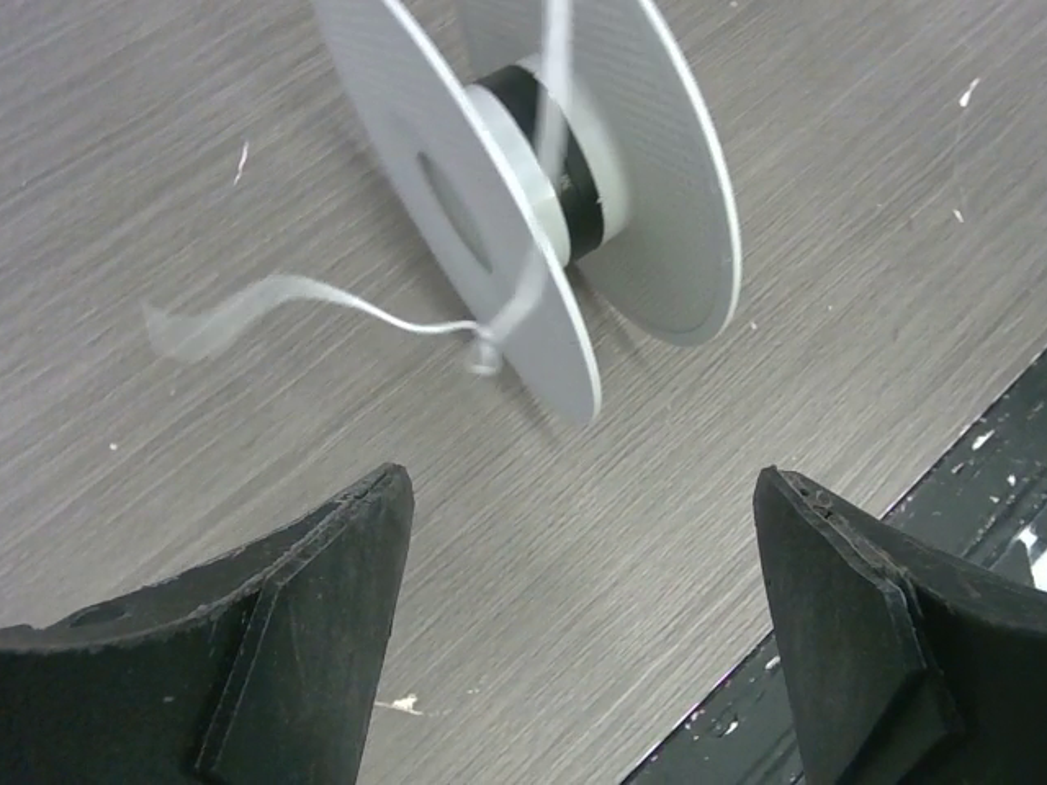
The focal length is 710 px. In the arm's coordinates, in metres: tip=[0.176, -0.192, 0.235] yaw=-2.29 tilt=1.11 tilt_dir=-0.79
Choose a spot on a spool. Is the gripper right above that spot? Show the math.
Spool: at (633, 219)
Going straight down, the gripper lands at: (533, 529)
Gap right in the picture ≈ 0.032 m
Gap up in the picture ≈ 0.120 m
Picture right, in the arm's axes = (cos(yaw), sin(yaw)) = (cos(-2.29), sin(-2.29)) = (-0.659, -0.752)
Picture up, in the arm's axes = (-sin(yaw), cos(yaw)) = (0.752, -0.659)
Move = gap right × picture right + gap up × picture up = 0.032 × (-0.659, -0.752) + 0.120 × (0.752, -0.659) = (0.069, -0.103) m
New position = tip + move = (0.176, -0.192) + (0.069, -0.103) = (0.245, -0.295) m
Length of the move = √(0.069² + (-0.103)²) = 0.124 m
Lined up (within 0.02 m)? 0.124 ≥ 0.02, so no
